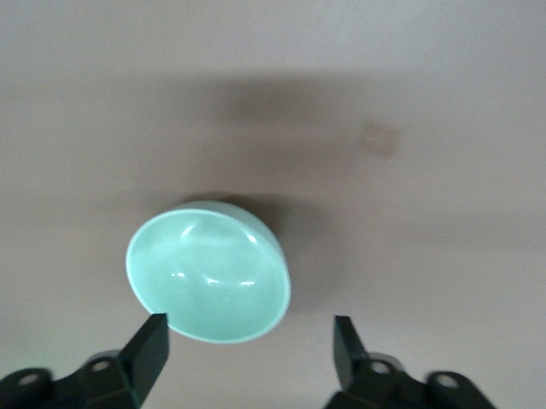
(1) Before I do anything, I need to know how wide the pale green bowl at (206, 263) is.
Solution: Around 4.5 inches, I'd say.
